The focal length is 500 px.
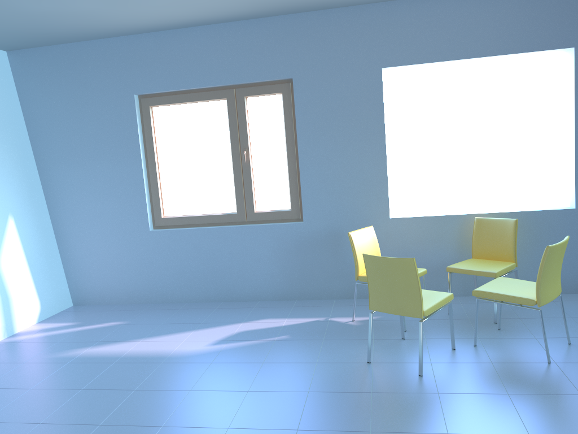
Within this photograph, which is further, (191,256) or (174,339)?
(191,256)

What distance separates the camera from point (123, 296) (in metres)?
4.89

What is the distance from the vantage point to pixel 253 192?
4.57m

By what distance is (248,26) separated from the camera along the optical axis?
4.32 metres

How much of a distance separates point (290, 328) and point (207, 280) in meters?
1.18

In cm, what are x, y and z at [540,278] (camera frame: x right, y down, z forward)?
(146, 36, 291)

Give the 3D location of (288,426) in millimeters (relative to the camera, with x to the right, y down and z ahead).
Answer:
(-1, 1037, 2481)

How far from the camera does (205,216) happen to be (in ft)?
15.4

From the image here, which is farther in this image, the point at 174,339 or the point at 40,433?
the point at 174,339

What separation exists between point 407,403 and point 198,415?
1105 millimetres

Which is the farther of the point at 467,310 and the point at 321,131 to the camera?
the point at 321,131

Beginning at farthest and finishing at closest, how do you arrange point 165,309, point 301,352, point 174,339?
1. point 165,309
2. point 174,339
3. point 301,352

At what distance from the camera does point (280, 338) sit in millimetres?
3676

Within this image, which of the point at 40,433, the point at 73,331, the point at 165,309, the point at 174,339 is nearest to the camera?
the point at 40,433

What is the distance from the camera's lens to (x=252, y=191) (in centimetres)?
457

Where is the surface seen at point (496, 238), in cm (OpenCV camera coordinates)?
(164, 17, 396)

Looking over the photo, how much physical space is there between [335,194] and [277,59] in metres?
1.27

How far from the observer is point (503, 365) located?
2950mm

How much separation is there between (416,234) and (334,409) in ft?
6.84

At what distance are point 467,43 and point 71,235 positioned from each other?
4.00 m

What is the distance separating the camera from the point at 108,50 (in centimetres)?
457

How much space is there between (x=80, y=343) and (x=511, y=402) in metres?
3.06

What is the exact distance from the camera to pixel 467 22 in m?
4.01
